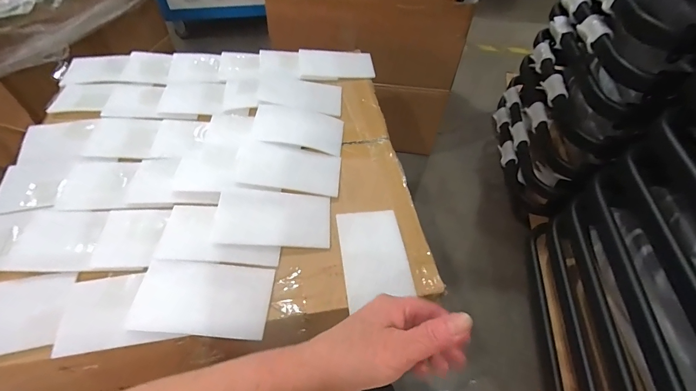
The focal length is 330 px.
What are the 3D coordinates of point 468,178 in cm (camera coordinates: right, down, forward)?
(43.8, -6.2, 120.9)

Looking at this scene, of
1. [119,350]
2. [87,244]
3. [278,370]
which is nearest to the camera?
[278,370]

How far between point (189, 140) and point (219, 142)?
4.7 centimetres

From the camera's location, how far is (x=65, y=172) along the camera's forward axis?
1.536ft

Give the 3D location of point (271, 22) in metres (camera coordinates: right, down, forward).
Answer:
(-0.221, -0.498, 0.963)

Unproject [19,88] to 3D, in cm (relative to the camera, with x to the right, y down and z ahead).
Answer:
(-81.1, -26.5, 82.4)

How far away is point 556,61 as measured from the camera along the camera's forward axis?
973mm

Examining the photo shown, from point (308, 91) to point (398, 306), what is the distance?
461 mm

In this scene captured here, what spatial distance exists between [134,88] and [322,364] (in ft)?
1.914

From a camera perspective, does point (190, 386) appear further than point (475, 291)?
No

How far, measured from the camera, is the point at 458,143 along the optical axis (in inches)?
54.48

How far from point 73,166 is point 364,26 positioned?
782 millimetres

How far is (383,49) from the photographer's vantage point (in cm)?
98.1

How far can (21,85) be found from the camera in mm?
823

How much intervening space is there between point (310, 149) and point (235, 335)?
28.8cm

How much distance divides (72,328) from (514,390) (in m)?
0.953

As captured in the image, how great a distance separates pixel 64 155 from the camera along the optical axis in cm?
48.3

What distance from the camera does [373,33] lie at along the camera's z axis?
959 millimetres

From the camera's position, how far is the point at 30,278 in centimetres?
37.5

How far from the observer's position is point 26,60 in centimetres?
80.6

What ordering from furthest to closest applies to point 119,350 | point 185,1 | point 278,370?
point 185,1 → point 119,350 → point 278,370

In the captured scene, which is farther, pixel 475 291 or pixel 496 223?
pixel 496 223

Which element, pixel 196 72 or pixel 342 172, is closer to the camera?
pixel 342 172
